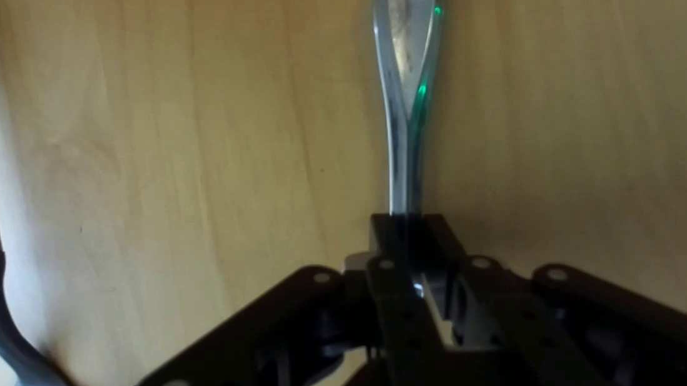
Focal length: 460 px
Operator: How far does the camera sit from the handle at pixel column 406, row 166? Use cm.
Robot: About 16.6 cm from the camera.
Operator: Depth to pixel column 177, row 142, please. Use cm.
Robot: Roughly 21.6 cm.
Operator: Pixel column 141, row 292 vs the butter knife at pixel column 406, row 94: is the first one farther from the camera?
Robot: Yes
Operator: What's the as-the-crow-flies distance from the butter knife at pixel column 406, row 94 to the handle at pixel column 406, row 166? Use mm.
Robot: It comes to 26 mm.
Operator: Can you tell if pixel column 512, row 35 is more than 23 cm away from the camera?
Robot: No
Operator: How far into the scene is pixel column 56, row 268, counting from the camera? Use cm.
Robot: 24.9 cm, roughly.
